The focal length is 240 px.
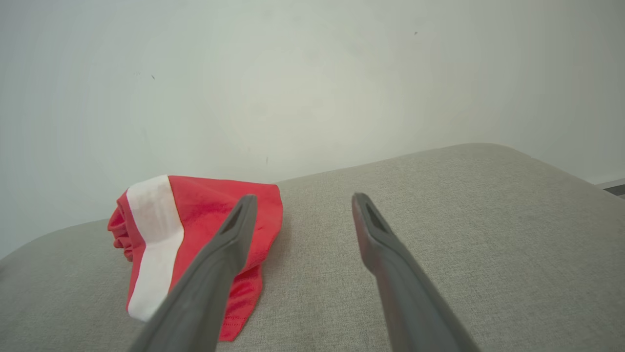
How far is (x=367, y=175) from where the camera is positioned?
399mm

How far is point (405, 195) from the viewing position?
320 millimetres

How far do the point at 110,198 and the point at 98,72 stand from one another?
0.331 meters

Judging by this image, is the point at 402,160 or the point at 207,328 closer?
the point at 207,328

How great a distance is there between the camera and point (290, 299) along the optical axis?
21.8 centimetres

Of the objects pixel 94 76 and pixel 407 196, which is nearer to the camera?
pixel 407 196

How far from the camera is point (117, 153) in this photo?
1.957ft

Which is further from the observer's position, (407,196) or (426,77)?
(426,77)

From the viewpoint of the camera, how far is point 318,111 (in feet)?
1.827

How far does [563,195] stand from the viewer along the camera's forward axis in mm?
265

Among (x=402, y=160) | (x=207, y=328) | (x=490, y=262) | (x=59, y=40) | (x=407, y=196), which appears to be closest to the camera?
(x=207, y=328)

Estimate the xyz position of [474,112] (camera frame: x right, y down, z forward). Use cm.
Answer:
(37.9, -19.5, 55.7)

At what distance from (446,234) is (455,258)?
0.104ft

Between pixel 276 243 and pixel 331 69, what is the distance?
41.3 centimetres

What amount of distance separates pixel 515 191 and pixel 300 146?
431mm

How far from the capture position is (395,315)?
6.5 centimetres

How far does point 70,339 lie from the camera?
0.745 ft

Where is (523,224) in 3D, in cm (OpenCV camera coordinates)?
(21.3, 3.0, 23.7)

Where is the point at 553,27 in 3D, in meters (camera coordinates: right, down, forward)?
(0.511, -0.358, 0.474)

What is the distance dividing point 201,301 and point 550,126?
81.9 centimetres

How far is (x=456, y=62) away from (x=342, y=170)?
35.9cm

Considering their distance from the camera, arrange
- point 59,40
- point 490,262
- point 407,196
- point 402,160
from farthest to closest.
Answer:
point 59,40
point 402,160
point 407,196
point 490,262

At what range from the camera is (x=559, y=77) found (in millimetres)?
517
